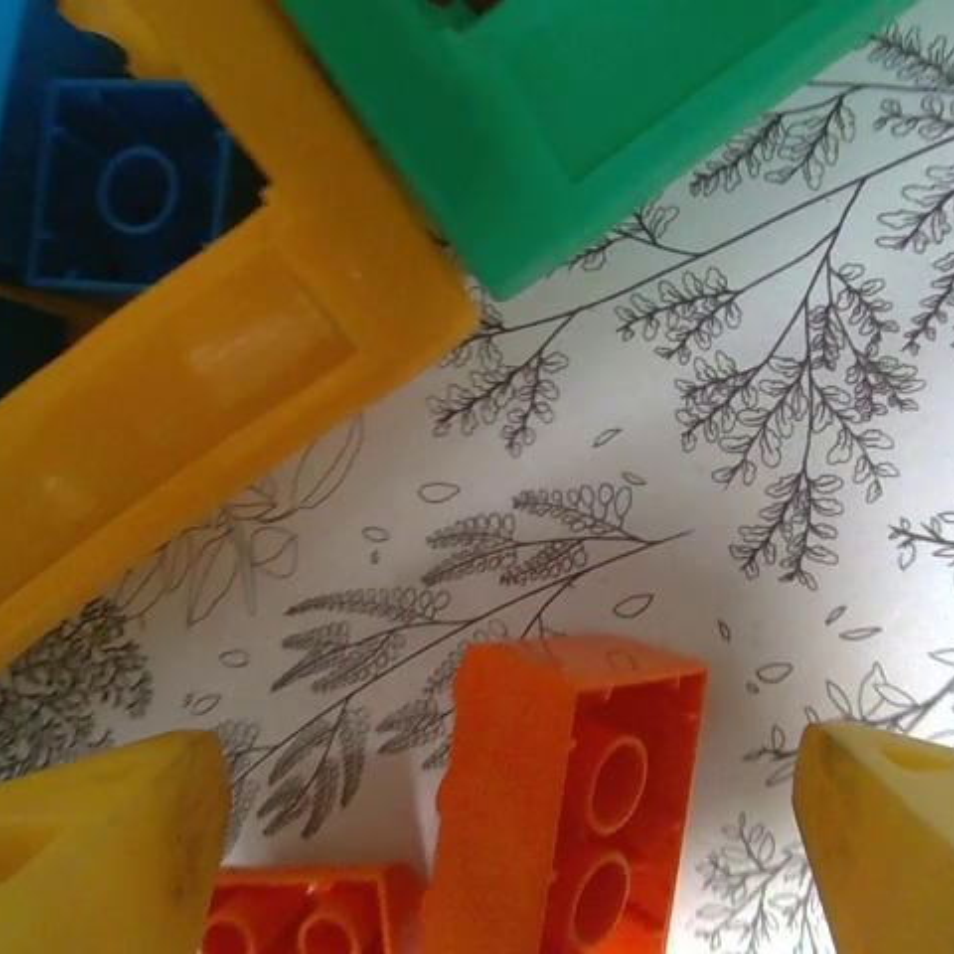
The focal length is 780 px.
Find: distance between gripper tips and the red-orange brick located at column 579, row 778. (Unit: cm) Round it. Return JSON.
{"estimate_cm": 1}
